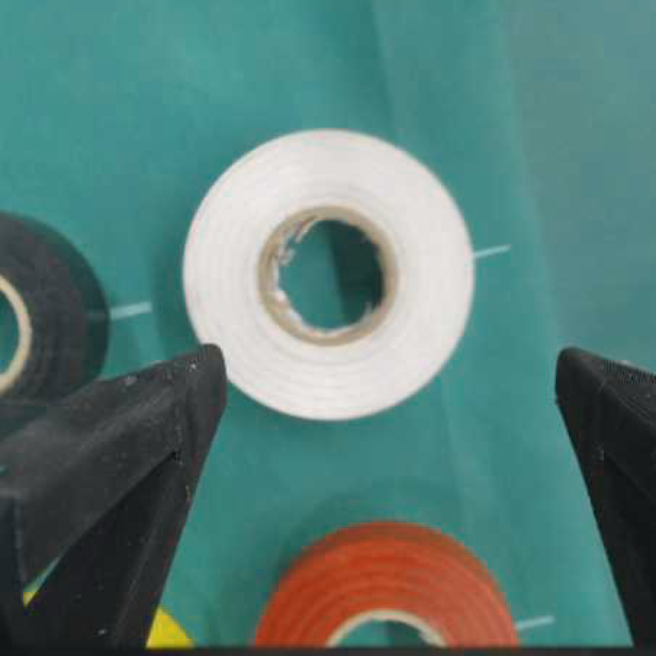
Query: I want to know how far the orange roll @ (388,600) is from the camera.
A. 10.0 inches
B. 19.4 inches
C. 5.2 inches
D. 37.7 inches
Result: A
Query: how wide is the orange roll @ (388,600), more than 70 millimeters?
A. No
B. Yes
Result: A
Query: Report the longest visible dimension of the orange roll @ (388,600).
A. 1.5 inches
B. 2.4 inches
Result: B
